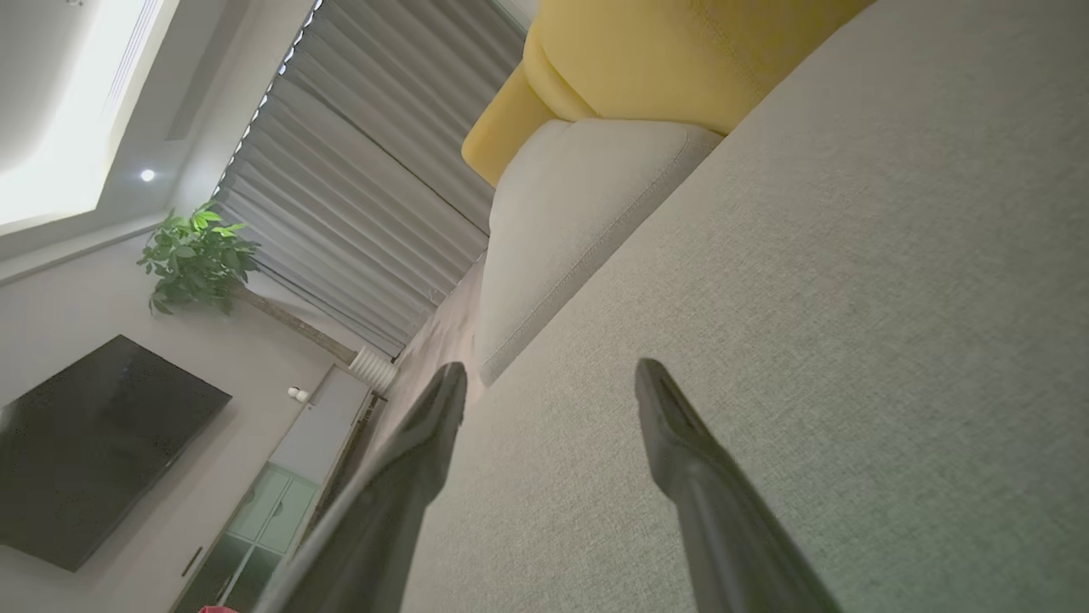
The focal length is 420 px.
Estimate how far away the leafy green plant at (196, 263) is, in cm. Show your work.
Real span ~ 74.7 cm
Edge pixels: (165, 312), (221, 224)
Span in pixels = sqrt((221 - 165)**2 + (312 - 224)**2) = 104 px
Depth = focal length * real span / span in pixels = 420 * 74.7 / 104 = 301.7 cm
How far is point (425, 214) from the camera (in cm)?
375.1
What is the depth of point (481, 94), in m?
3.352
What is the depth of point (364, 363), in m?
3.495
